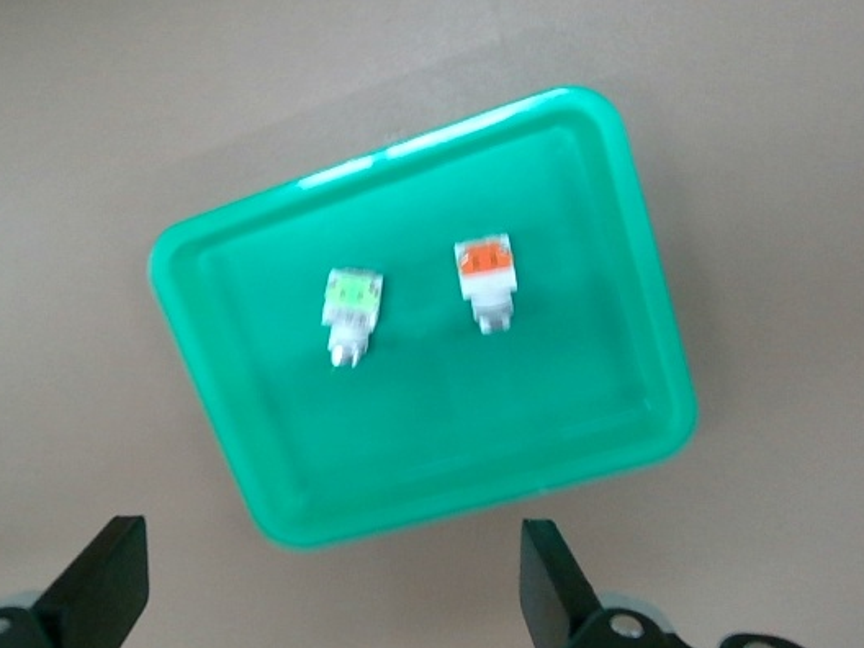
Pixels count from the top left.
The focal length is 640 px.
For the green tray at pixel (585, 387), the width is 330 millimeters.
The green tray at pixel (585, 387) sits 458 millimeters from the camera.
